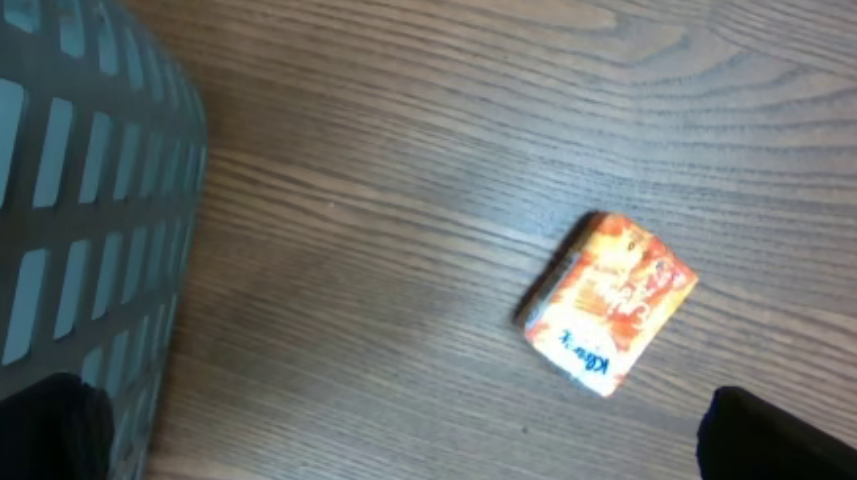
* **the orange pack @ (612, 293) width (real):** 7.6 cm
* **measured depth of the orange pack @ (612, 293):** 30.3 cm
